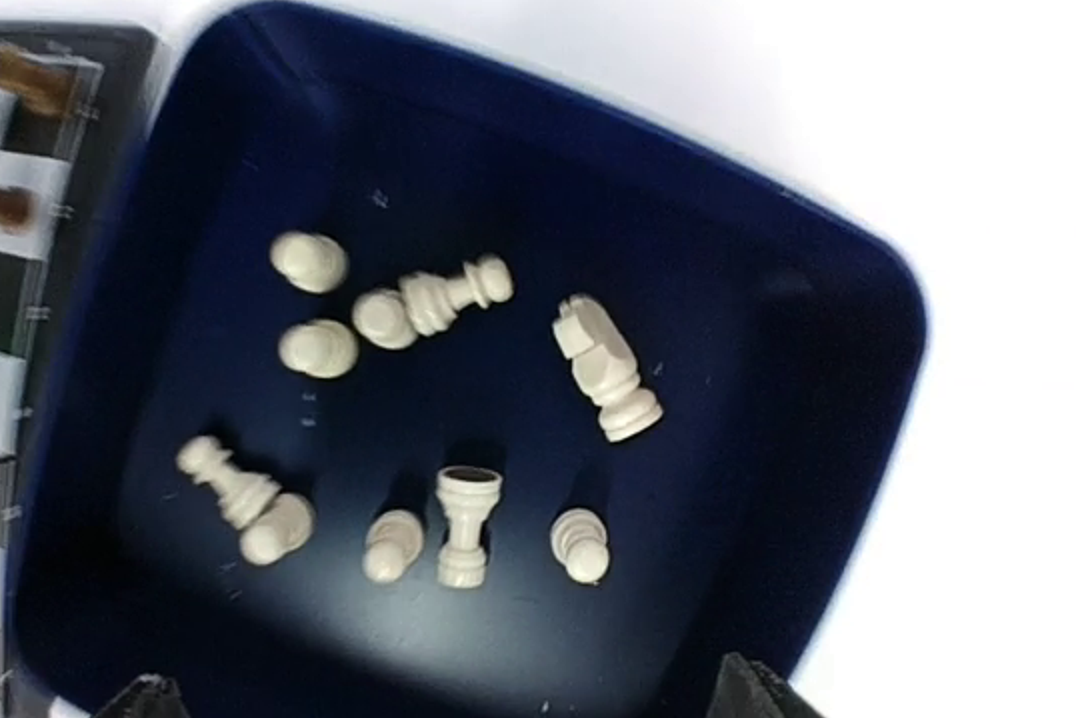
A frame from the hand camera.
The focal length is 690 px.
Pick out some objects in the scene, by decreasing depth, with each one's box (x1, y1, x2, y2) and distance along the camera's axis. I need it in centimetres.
white chess piece: [176, 436, 280, 530]; 18.2 cm
white chess piece: [240, 494, 314, 566]; 18.0 cm
white chess piece: [436, 466, 502, 588]; 17.9 cm
white chess piece: [400, 256, 514, 336]; 17.7 cm
white chess piece: [362, 510, 424, 584]; 17.6 cm
white chess piece: [554, 296, 664, 442]; 17.5 cm
white chess piece: [278, 320, 358, 378]; 17.4 cm
white chess piece: [352, 290, 418, 350]; 17.1 cm
white chess piece: [270, 232, 348, 294]; 17.1 cm
white chess piece: [550, 508, 610, 584]; 17.0 cm

